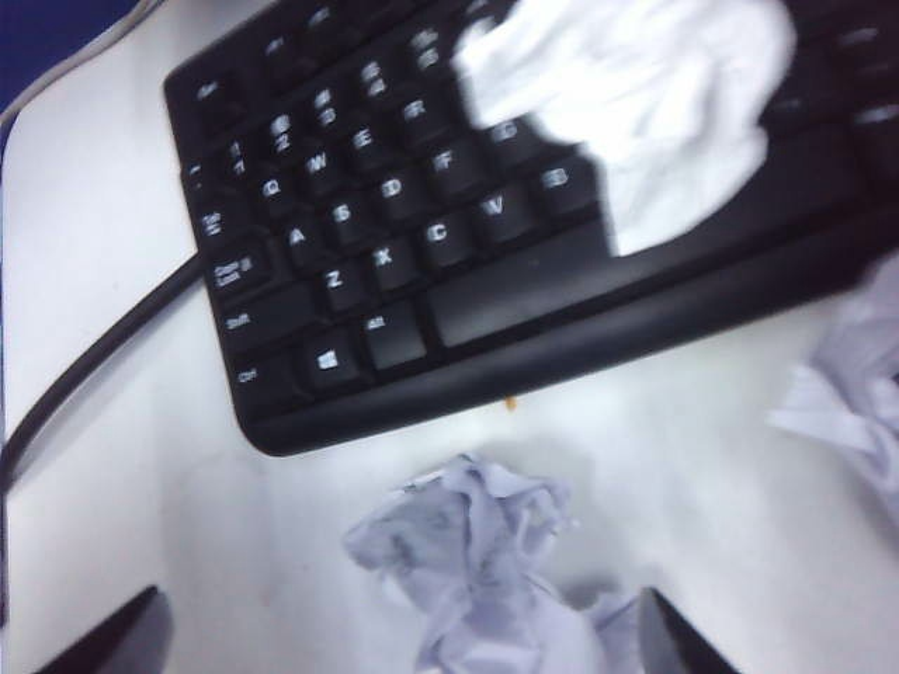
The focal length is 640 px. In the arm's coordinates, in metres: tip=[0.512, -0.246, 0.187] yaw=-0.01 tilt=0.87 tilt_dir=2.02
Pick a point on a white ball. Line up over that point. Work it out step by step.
White ball: at (472, 562)
Where the gripper would land: (577, 557)
Error right in the image ≈ -0.026 m
Error up in the image ≈ -0.002 m
Image right, in the arm's axes = (cos(yaw), sin(yaw)) = (cos(-0.01), sin(-0.01)) = (1.000, -0.010)
Image up, in the arm's axes = (-sin(yaw), cos(yaw)) = (0.010, 1.000)
Move = error right × image right + error up × image up = -0.026 × (1.000, -0.010) + (-0.002) × (0.010, 1.000) = (-0.026, -0.002) m
New position = tip + move = (0.512, -0.246) + (-0.026, -0.002) = (0.486, -0.248) m
Distance to move = √((-0.026)² + (-0.002)²) = 0.026 m
Lined up to begin with (within 0.02 m)? 0.026 ≥ 0.02, so no
